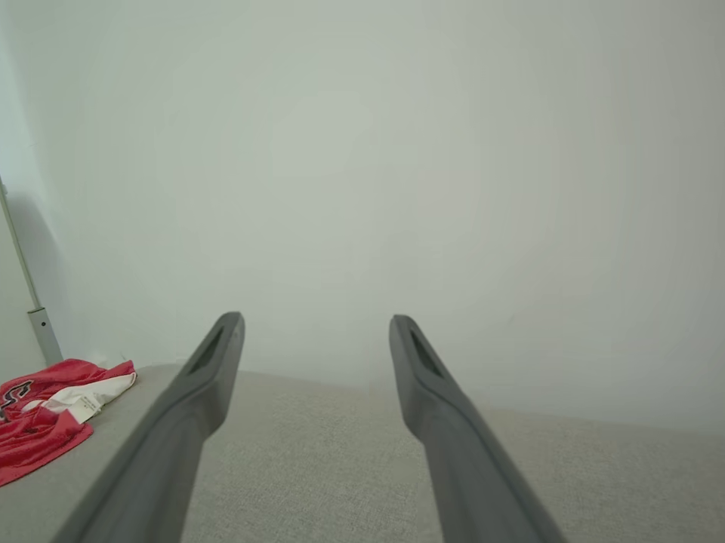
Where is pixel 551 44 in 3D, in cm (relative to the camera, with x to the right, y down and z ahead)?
(24.3, -29.3, 49.6)

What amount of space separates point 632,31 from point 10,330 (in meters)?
1.394

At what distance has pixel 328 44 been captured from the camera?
0.586 metres

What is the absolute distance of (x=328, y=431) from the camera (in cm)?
35.8

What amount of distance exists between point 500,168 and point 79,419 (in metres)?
0.627

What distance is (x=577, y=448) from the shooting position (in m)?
0.327

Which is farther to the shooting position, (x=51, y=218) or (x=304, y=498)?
(x=51, y=218)

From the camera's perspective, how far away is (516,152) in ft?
1.780

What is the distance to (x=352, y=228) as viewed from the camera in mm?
658

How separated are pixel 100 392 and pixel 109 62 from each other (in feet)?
2.395

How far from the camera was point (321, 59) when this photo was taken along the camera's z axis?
0.596 metres

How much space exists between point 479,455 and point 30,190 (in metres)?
1.387

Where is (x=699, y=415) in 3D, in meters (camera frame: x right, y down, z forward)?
(0.473, 0.202, 0.552)

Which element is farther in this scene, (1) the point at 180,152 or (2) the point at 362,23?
(1) the point at 180,152

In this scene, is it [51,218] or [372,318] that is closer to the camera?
[372,318]

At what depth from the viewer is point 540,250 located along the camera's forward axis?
1.853 feet

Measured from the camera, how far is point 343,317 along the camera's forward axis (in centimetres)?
71.2
